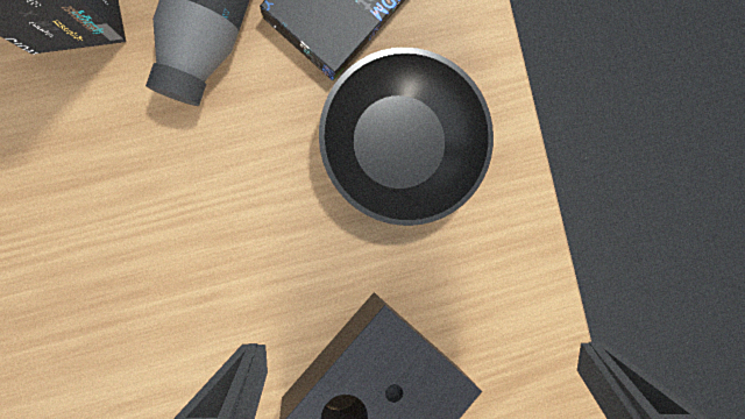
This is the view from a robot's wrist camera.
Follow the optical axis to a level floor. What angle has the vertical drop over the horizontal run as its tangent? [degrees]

~82°

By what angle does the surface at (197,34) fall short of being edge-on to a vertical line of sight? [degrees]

~61°

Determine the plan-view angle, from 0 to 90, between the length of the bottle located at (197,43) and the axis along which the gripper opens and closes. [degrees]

~72°

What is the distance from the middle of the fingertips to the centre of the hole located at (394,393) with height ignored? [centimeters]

~7.2 cm

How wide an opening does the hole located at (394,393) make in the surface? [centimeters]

~1.0 cm

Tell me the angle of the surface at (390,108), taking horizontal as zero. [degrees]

~0°

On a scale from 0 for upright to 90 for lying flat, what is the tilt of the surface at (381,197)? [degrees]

~45°

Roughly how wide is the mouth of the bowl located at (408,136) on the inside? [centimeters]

~9.8 cm

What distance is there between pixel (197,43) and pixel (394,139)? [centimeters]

~12.7 cm

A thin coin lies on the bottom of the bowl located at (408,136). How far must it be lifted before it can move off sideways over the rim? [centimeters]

~2.7 cm

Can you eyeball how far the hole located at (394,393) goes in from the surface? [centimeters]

~0.8 cm

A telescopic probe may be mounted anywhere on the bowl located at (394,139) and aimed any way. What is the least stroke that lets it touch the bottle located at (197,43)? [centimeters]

~6.1 cm

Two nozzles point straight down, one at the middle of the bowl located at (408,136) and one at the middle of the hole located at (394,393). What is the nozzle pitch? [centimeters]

~14.5 cm

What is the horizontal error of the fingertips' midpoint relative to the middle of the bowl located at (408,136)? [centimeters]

~8.3 cm

